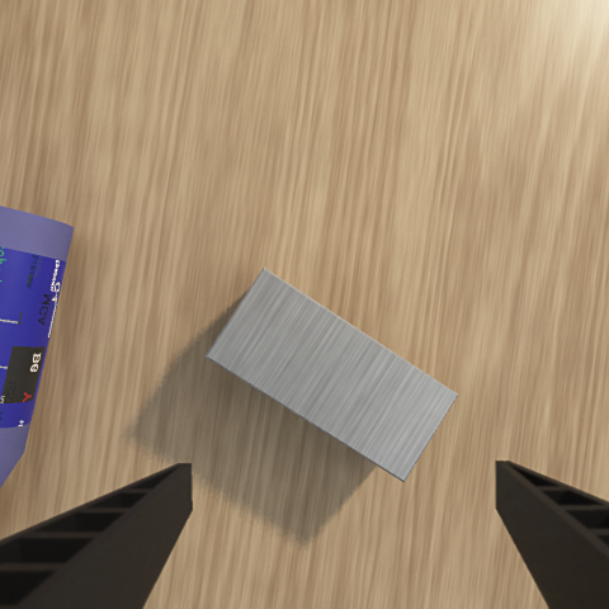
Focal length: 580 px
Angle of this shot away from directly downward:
4°
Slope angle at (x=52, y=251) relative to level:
69°
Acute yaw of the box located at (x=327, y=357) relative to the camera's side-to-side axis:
33°
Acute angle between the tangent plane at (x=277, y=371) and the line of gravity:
90°
